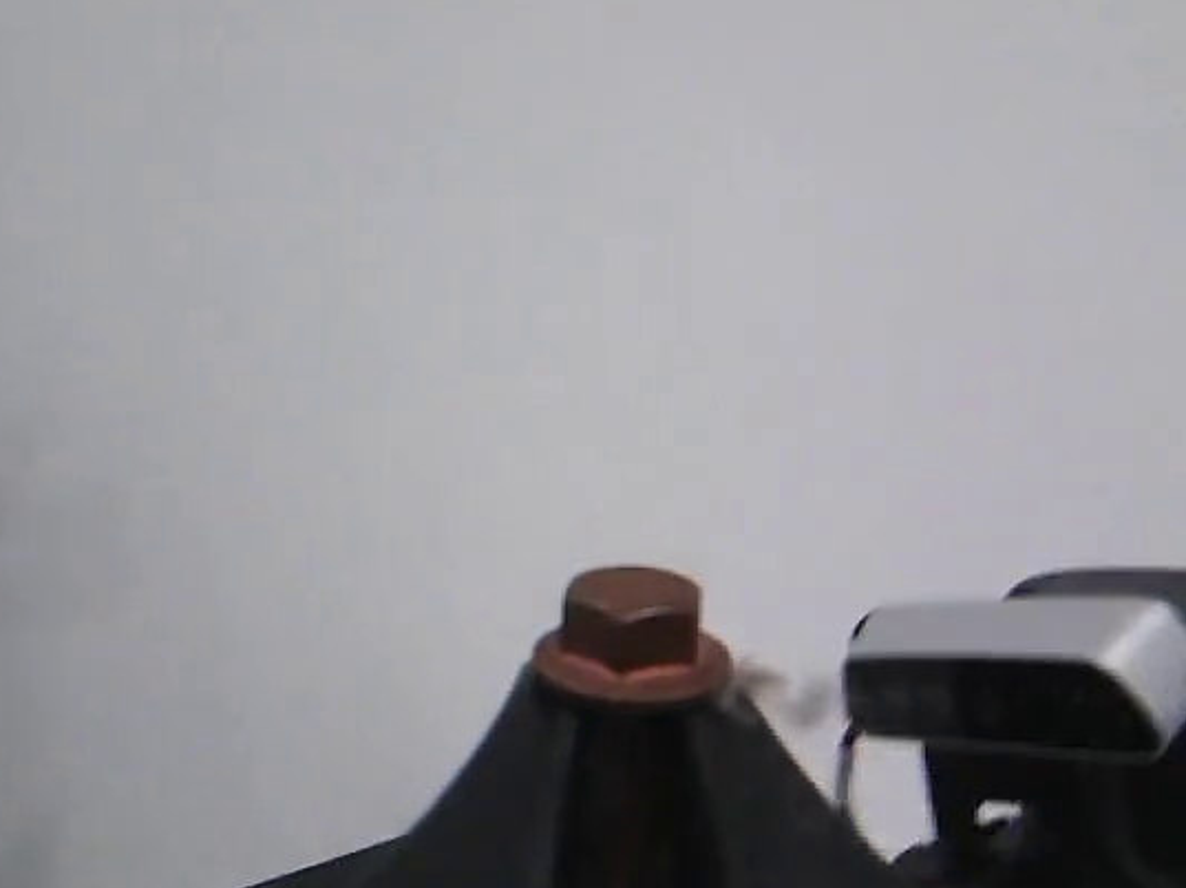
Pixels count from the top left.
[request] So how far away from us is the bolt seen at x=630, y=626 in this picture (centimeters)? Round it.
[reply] ~11 centimeters
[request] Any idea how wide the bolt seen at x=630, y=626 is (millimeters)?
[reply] ~14 millimeters
